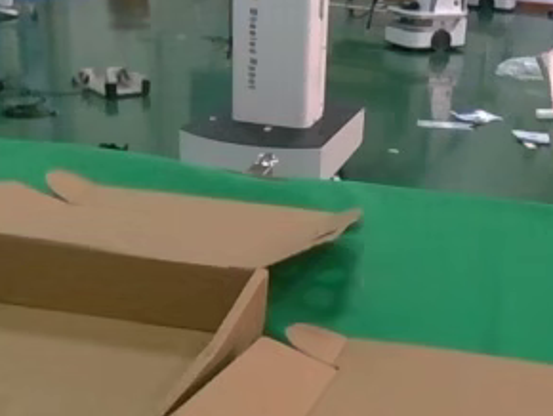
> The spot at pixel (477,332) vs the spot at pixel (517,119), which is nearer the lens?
The spot at pixel (477,332) is the nearer one.
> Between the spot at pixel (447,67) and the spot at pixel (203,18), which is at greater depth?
The spot at pixel (203,18) is the more distant one.
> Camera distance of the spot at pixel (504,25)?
It's 622 centimetres away.
